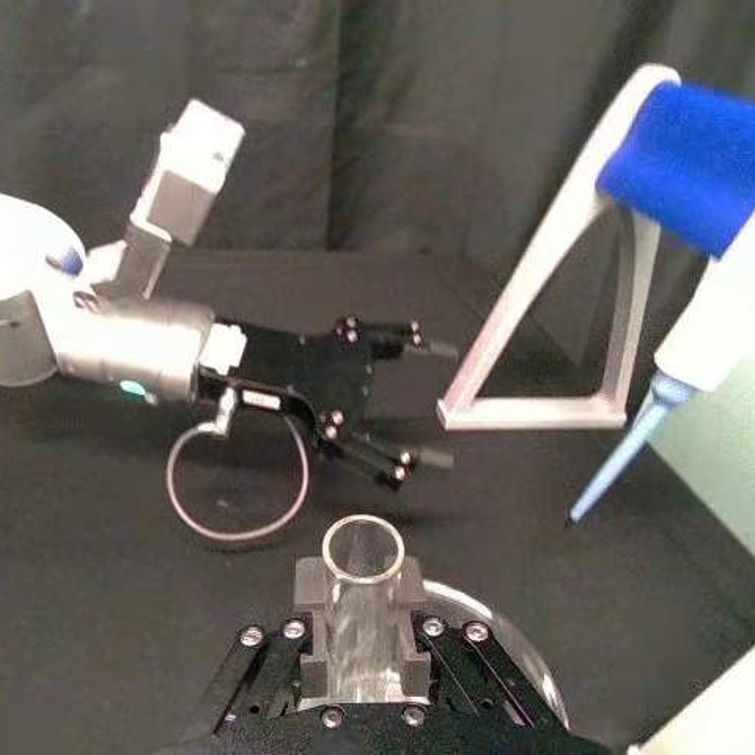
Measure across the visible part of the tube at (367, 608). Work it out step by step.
Actual size ≈ 1.6 cm
Edge pixels: (326, 608), (397, 608)
Apparent size = 397 - 326 = 71 px
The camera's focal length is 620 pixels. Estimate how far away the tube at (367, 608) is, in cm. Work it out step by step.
Distance from the camera = focal length * actual size / apparent size = 620 * 1.6 / 71 = 14.0 cm
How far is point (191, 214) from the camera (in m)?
0.248
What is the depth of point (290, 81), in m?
0.660
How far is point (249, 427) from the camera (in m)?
0.483
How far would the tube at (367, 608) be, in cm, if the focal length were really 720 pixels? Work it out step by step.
Distance from the camera = focal length * actual size / apparent size = 720 * 1.6 / 71 = 16.2 cm
